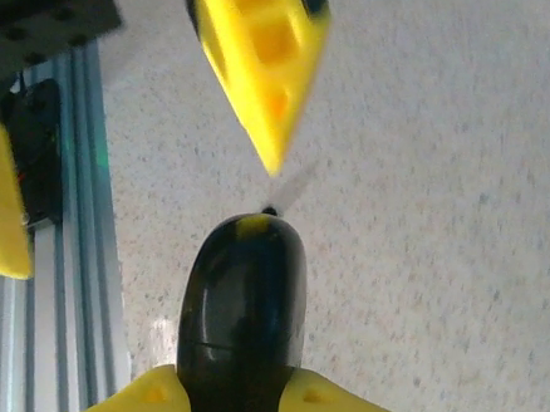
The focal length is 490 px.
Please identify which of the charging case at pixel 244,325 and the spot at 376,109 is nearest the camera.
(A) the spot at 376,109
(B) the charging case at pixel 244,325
(B) the charging case at pixel 244,325
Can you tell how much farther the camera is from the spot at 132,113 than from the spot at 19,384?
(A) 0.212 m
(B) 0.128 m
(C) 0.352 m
(B) 0.128 m
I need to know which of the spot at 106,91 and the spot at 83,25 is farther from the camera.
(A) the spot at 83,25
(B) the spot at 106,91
(B) the spot at 106,91
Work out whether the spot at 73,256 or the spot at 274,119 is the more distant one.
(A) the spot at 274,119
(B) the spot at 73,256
(B) the spot at 73,256
